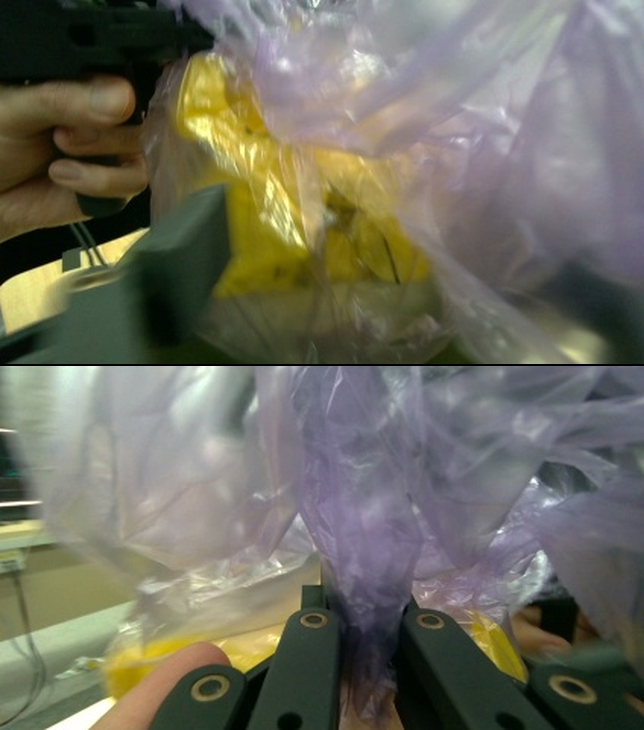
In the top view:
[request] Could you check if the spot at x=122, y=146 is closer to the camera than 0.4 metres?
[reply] yes
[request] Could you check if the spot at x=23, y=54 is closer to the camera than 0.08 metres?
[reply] no
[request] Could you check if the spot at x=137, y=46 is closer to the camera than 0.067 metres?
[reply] no
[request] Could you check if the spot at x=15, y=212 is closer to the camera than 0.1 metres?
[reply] no
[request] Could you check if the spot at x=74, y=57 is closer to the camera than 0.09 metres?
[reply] no
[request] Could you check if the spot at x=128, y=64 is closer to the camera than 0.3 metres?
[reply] yes
